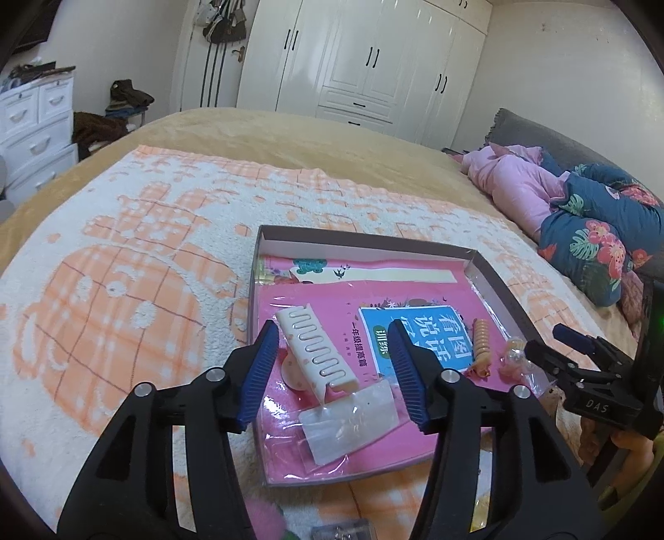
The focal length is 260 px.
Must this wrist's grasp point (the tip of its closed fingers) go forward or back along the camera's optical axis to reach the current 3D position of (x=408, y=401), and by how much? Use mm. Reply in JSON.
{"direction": "back", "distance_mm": 51}

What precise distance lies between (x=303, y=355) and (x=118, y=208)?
12.93 inches

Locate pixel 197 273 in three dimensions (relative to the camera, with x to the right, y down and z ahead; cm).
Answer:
(-12.7, 0.9, 22.0)

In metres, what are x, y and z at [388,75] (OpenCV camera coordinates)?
(0.563, -1.859, 1.978)

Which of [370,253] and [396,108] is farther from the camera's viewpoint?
[396,108]

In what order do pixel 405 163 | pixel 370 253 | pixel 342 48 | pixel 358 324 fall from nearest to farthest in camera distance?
pixel 358 324
pixel 370 253
pixel 405 163
pixel 342 48

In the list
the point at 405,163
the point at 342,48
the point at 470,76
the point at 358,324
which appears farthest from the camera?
the point at 470,76

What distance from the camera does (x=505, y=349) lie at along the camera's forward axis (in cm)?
21.1

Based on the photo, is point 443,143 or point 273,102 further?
point 443,143

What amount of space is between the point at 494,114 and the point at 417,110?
82.4 cm

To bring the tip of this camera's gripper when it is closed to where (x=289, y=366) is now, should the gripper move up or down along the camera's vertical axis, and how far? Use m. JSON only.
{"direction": "down", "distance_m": 0.039}

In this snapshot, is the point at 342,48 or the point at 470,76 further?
the point at 470,76

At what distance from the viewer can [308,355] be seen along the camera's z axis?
5.91 inches

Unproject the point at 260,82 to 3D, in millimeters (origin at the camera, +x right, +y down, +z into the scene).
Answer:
(-663, -1702, 1894)

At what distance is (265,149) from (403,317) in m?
0.535

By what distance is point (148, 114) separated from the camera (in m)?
1.789

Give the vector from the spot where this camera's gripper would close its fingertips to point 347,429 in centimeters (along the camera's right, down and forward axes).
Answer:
(1.0, 6.8, 0.5)

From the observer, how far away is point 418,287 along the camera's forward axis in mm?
290

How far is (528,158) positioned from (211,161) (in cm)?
170.6

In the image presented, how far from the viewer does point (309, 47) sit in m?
1.726

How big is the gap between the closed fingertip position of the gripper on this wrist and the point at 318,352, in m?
0.031

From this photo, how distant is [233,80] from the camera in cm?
214.0

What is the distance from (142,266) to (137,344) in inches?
3.60

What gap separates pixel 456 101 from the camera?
215.2 cm

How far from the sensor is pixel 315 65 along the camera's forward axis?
1.860m

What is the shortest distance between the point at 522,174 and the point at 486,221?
34.4 cm

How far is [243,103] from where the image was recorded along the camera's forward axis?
6.559ft
